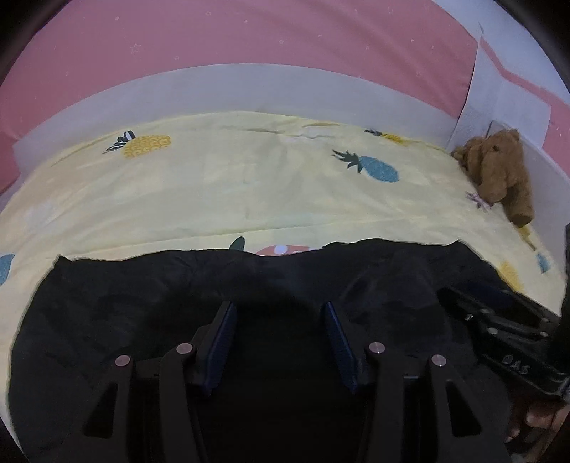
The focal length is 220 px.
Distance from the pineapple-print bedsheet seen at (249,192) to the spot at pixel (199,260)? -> approx. 18.4 cm
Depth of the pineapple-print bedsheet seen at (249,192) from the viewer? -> approx. 31.5 cm
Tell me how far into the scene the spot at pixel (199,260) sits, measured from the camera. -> approx. 15.6 cm
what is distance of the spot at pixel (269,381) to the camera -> approx. 9.8 cm
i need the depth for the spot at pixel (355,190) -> approx. 36.4 cm
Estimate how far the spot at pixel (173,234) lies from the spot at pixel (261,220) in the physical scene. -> approx. 11.2 cm
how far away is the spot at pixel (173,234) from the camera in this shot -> approx. 24.2 cm
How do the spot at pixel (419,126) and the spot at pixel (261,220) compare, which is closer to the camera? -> the spot at pixel (261,220)
